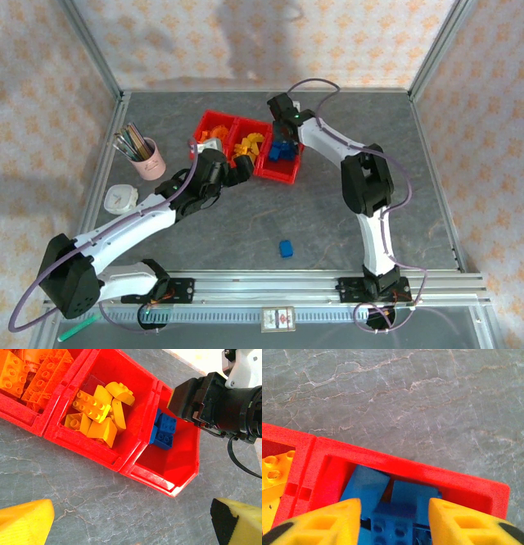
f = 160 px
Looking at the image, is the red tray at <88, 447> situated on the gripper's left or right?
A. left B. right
A. left
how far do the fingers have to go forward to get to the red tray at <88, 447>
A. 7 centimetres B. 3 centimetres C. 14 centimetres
C. 14 centimetres
